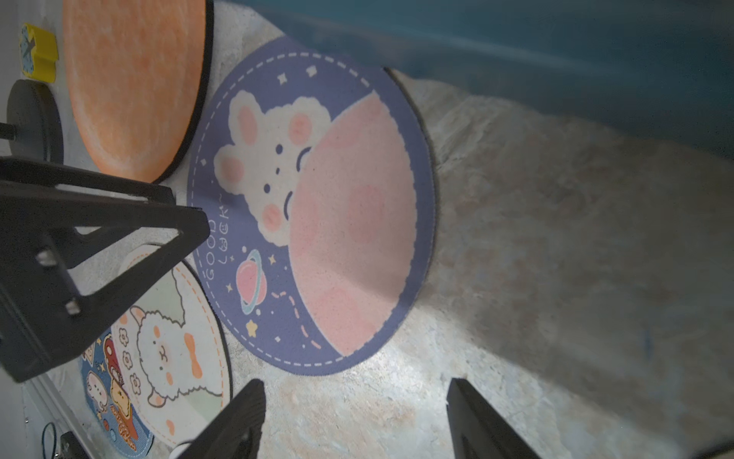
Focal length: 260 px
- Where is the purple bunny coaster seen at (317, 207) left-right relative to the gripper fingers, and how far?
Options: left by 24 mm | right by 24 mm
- left by 24 mm
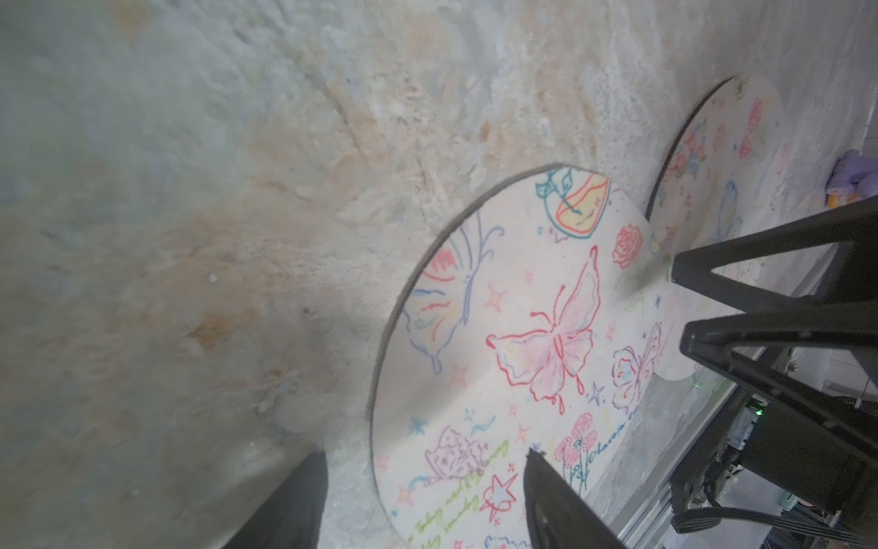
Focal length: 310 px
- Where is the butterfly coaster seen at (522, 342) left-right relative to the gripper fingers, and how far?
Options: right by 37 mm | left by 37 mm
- right by 37 mm
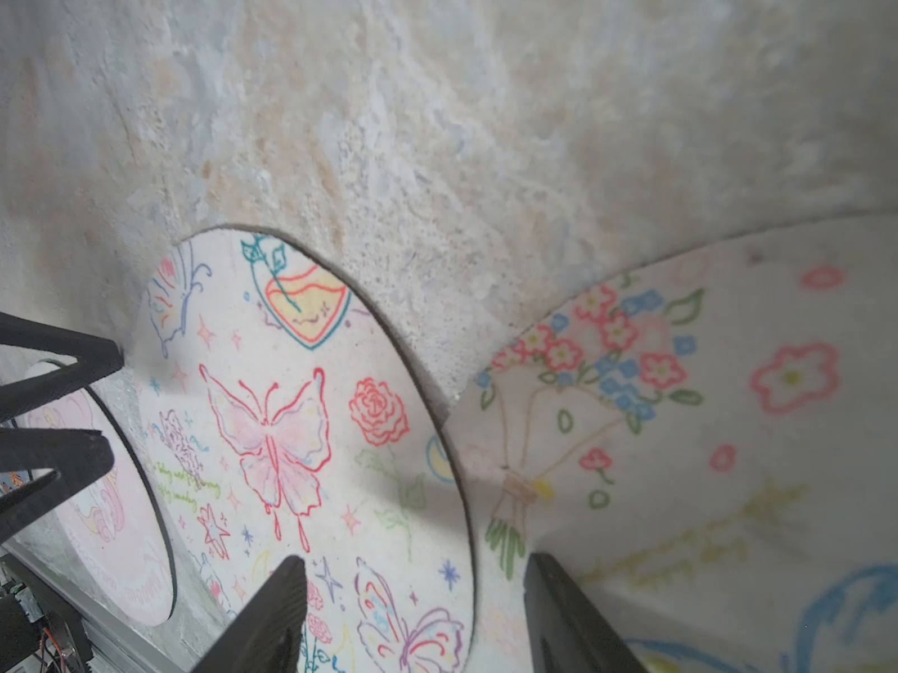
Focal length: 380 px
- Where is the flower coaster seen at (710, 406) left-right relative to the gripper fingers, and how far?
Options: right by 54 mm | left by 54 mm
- right by 54 mm
